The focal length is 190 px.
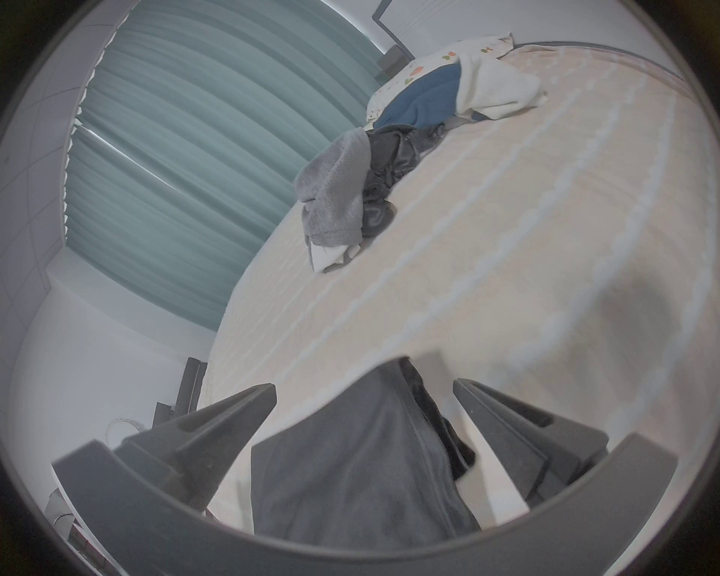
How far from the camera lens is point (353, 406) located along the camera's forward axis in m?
0.171

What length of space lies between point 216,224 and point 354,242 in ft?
5.579

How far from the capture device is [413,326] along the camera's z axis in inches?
6.75

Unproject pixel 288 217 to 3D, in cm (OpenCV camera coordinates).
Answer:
(-39.8, -40.3, 102.4)

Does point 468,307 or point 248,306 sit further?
point 248,306

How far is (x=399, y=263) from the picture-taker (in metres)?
0.222

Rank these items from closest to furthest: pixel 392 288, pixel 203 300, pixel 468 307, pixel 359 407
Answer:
pixel 468 307 < pixel 359 407 < pixel 392 288 < pixel 203 300

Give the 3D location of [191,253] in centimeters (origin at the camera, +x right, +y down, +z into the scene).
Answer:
(-157.7, -33.3, 145.7)

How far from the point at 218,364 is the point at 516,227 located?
103.9 cm

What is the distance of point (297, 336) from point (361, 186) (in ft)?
0.871

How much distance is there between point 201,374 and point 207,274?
1.218 metres

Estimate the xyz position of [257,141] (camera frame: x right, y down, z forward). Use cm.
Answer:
(-70.2, -100.5, 103.9)

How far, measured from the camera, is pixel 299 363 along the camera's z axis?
0.899 feet

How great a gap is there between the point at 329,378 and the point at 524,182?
0.983 ft

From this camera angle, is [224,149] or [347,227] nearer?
[347,227]

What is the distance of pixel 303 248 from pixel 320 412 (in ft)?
1.355

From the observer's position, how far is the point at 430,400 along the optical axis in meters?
0.128

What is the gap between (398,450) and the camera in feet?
0.385

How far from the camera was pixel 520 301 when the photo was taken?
11.4cm

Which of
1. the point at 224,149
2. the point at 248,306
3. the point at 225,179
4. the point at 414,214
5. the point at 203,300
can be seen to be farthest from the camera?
the point at 203,300

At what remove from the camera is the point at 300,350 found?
0.946 feet

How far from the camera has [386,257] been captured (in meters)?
0.244

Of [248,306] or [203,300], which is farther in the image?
[203,300]
